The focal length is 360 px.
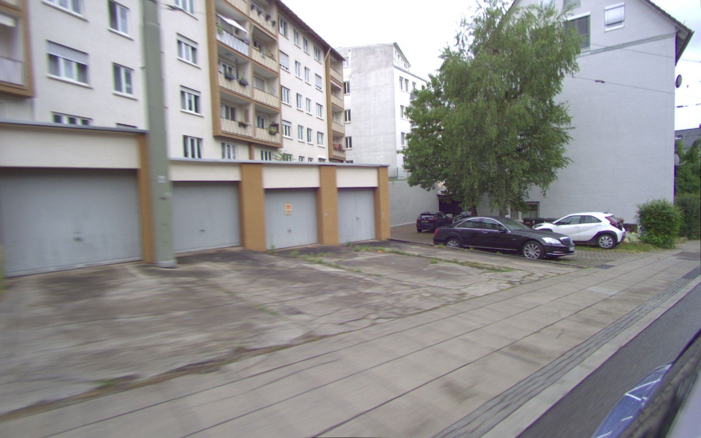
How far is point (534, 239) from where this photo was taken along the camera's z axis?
11.8 metres

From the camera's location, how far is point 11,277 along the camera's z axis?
268 inches

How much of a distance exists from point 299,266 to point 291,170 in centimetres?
535

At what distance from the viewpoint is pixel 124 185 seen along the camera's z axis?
27.9ft

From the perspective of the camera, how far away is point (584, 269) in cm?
932

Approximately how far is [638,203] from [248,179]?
872 inches

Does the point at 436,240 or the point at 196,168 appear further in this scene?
the point at 436,240

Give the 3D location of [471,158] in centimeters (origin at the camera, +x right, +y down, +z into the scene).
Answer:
(623, -270, 1801)

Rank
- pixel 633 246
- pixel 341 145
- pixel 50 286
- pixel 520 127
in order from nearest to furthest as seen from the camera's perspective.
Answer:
pixel 50 286, pixel 633 246, pixel 520 127, pixel 341 145

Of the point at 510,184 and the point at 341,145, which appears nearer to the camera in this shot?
the point at 510,184

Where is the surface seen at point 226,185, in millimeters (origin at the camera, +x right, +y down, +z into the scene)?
(-3915, -926, 11923)

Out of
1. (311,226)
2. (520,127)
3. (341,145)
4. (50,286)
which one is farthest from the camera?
(341,145)

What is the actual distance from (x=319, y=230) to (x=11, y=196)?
9.00 metres

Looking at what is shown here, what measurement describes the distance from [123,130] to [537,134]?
17.6 metres

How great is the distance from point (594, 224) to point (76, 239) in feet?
60.6

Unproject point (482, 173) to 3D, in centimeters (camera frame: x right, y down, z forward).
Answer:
(712, -206, 1887)

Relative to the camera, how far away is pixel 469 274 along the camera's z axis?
318 inches

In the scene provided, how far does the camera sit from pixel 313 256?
1033cm

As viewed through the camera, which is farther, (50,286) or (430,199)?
(430,199)

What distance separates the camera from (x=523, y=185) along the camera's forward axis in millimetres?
21730

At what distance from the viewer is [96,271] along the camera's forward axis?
23.9 ft

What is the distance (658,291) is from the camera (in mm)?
7130

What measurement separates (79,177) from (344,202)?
362 inches
